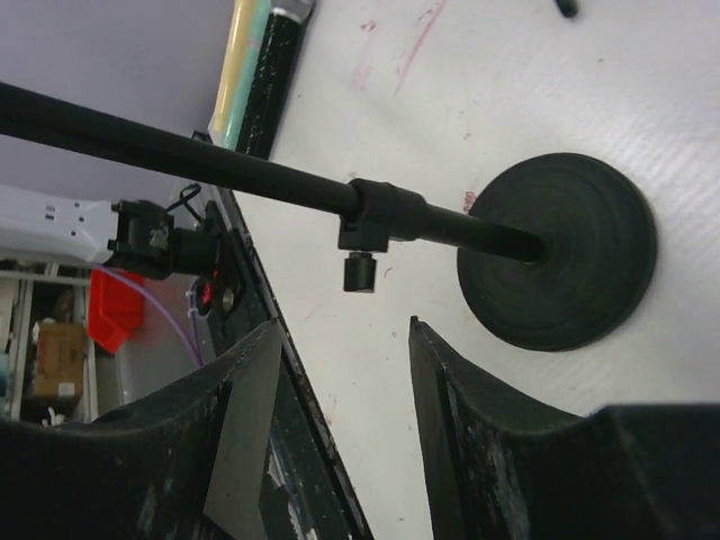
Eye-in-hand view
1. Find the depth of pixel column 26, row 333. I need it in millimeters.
2248 millimeters
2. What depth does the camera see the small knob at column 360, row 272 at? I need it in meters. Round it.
0.17 meters
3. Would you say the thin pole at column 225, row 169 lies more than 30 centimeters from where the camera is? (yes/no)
No
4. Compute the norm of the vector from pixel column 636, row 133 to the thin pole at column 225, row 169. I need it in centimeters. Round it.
22 centimeters
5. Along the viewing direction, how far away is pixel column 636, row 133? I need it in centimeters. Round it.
23 centimeters
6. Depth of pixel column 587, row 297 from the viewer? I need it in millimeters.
229 millimeters
